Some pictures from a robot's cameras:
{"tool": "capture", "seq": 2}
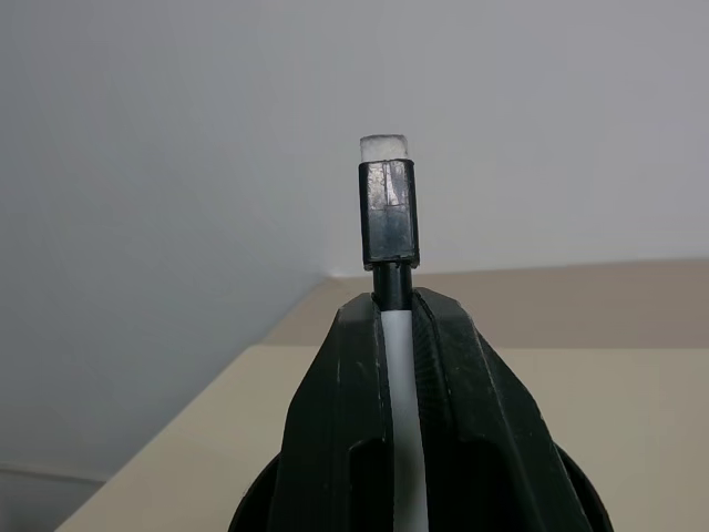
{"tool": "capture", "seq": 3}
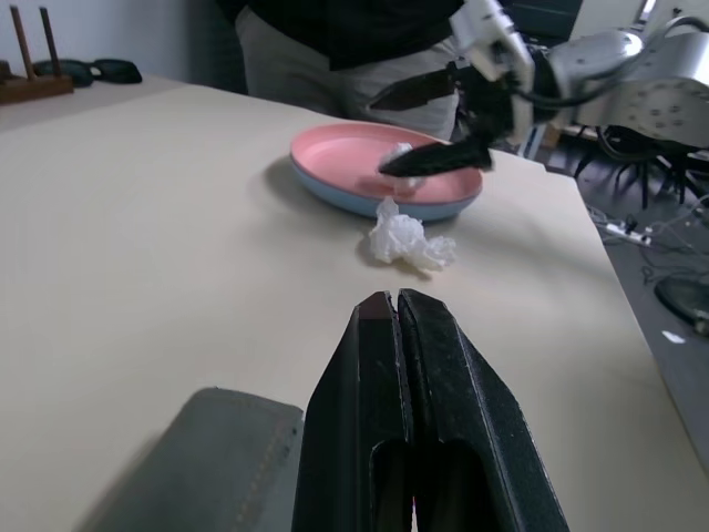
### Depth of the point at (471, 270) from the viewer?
Close to 0.341 m.

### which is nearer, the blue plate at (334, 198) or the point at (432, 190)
the blue plate at (334, 198)

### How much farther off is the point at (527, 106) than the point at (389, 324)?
Roughly 0.255 m.

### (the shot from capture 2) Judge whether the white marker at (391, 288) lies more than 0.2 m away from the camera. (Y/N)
N

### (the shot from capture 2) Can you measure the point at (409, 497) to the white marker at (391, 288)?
About 0.042 m apart.

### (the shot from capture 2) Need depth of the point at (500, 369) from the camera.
Estimated at 0.067 m.

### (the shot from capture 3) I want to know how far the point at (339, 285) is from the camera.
Maybe 0.302 m.

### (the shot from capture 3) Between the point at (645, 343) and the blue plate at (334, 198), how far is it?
approx 0.264 m

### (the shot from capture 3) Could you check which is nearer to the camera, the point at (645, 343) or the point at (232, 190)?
Looks like the point at (645, 343).

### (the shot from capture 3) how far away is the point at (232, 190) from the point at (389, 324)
It's about 0.361 m.

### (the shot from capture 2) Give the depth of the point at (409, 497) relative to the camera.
0.078 m from the camera.

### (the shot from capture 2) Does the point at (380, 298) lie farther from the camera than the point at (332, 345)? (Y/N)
Y

